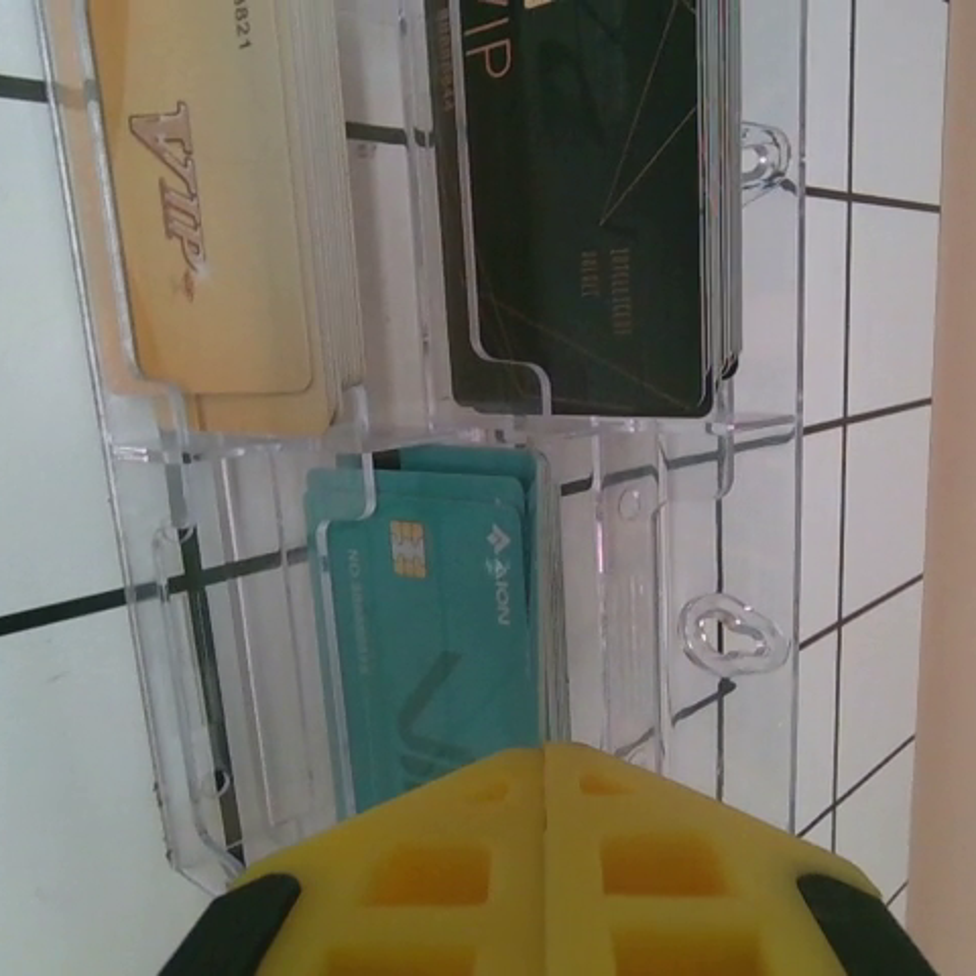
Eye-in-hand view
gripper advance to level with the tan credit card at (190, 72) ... 8.3 cm
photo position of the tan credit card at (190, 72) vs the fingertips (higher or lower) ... Higher
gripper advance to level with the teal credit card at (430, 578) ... 6.0 cm
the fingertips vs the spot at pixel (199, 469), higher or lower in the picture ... Lower
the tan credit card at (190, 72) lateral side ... Left
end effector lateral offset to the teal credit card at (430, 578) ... 2.0 cm left
